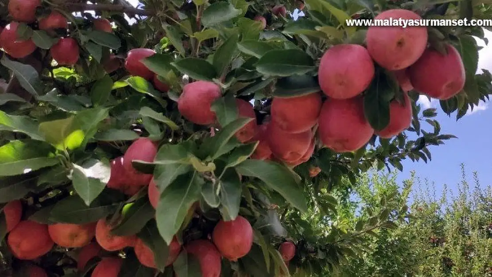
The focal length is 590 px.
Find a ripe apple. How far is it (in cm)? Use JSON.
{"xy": [396, 40], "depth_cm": 72.5}
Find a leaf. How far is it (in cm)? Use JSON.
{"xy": [177, 204], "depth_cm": 72.0}
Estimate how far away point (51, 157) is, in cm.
82.5
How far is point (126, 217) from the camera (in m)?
0.845
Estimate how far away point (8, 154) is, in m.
0.795
